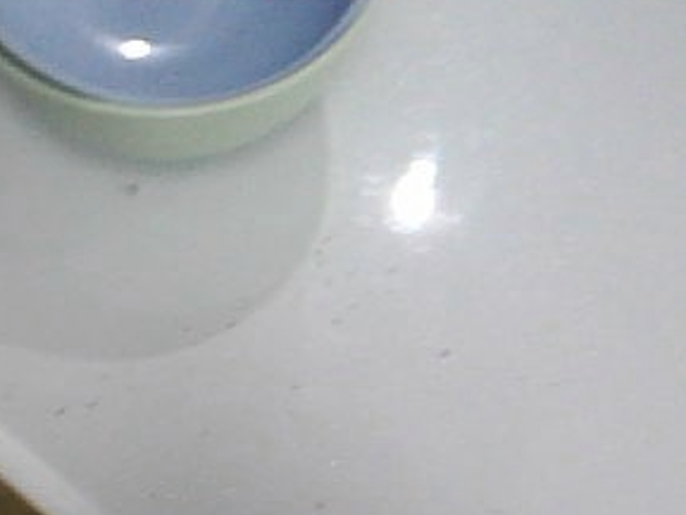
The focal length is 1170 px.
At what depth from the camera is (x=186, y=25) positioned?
0.389m

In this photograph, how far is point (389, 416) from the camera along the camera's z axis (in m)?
0.348

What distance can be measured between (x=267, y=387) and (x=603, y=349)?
0.104 m

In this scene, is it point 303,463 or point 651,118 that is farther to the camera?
point 651,118

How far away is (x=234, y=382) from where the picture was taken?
0.348m

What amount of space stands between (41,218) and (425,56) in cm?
14.4

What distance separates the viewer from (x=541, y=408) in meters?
0.354

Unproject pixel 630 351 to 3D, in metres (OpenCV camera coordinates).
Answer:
(0.087, 0.029, 0.367)

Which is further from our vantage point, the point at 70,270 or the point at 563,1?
the point at 563,1

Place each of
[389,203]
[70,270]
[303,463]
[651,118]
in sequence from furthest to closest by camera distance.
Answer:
[651,118], [389,203], [70,270], [303,463]

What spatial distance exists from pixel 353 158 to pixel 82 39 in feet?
0.319

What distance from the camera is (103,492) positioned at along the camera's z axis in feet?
1.072

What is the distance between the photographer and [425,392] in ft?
1.158

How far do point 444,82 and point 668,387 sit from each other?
12.7 cm

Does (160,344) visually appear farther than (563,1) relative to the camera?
No

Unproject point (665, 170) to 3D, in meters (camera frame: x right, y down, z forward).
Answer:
(0.106, -0.028, 0.402)

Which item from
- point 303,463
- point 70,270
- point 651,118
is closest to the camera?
point 303,463

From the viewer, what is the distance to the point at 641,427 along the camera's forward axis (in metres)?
0.355

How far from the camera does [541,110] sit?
1.341ft

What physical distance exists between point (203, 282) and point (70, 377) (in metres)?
0.051

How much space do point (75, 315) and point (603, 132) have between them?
18.7 centimetres

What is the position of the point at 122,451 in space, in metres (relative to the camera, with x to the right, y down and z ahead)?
(-0.064, 0.056, 0.333)

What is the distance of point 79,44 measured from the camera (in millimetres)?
381
